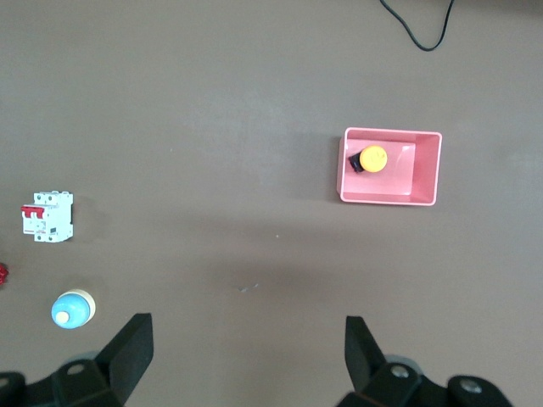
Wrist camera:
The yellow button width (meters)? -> 0.040
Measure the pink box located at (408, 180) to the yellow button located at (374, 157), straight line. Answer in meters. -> 0.119
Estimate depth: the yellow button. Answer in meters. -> 0.474
